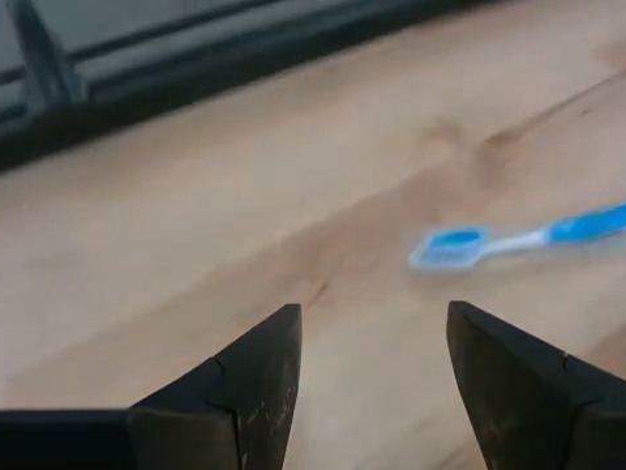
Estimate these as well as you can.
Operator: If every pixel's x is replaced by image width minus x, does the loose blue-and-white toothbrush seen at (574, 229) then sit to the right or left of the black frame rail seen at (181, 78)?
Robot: left
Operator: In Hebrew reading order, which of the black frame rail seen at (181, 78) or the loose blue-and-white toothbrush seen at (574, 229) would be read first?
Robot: the loose blue-and-white toothbrush
